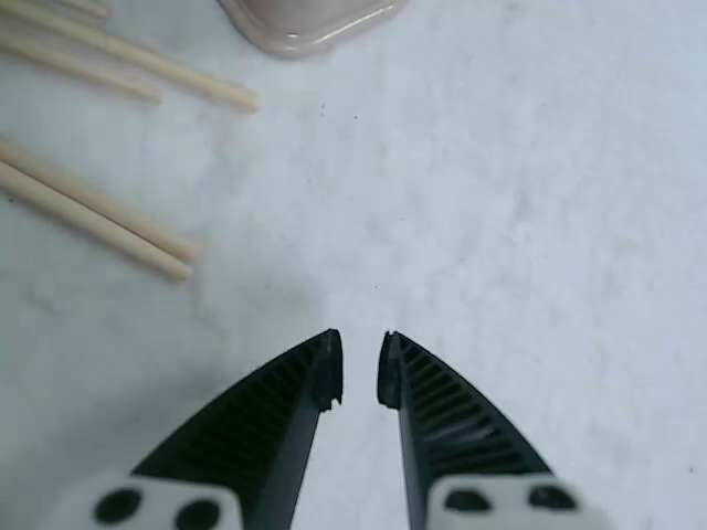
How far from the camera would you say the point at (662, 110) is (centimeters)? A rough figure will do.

21cm

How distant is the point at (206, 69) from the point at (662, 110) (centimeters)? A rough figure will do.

18cm

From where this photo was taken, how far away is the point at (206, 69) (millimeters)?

149mm

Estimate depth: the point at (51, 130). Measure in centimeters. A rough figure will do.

13cm

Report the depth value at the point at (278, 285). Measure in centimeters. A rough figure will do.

14cm

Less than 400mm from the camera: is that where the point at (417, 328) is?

Yes

